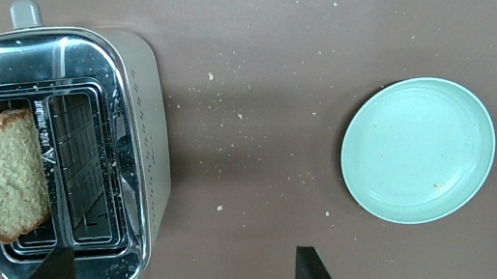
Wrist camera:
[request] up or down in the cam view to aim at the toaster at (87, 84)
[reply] up
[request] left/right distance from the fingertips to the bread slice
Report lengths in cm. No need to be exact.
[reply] 16 to the left
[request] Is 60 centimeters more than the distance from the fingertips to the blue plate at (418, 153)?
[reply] yes
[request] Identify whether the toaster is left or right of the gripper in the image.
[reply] left
